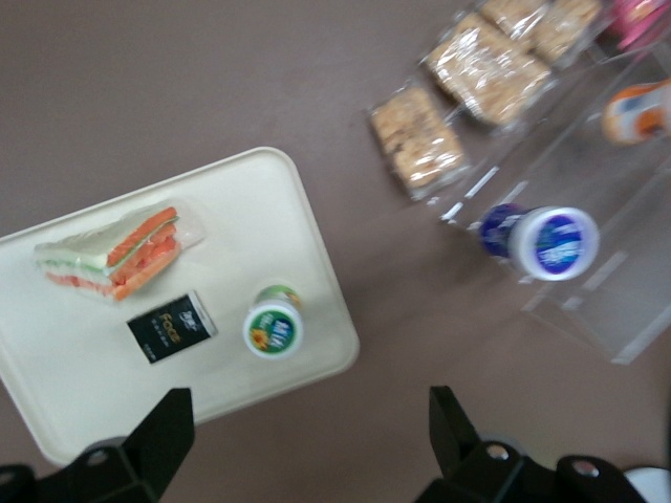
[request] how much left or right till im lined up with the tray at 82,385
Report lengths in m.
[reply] 0.284 m to the left
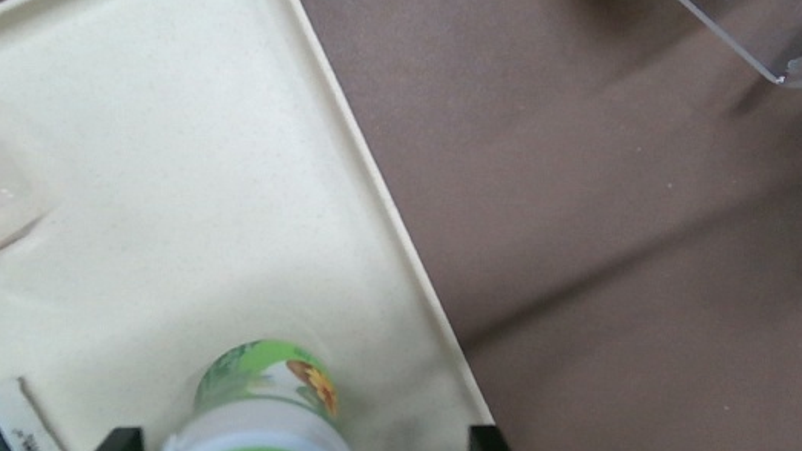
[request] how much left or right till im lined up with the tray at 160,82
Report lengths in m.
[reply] 0.060 m to the left
